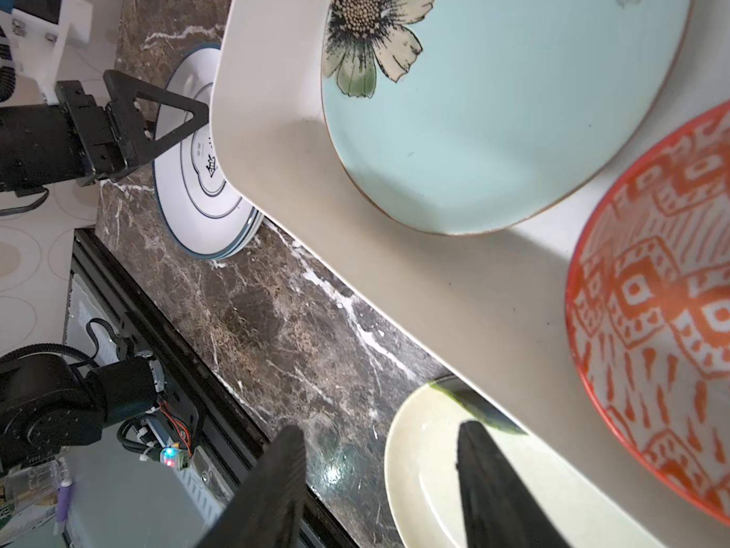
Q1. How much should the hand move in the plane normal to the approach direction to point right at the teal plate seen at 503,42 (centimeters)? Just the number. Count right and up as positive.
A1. (7.2, 9.1)

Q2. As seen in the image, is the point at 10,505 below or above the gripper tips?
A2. below

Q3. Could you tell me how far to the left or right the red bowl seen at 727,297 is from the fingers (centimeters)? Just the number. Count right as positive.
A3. 13.0

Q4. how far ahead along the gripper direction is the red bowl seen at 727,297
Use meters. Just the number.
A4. 0.045

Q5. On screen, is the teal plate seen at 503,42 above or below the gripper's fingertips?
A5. above

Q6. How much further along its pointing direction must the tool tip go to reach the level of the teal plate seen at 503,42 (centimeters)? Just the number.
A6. 16.5

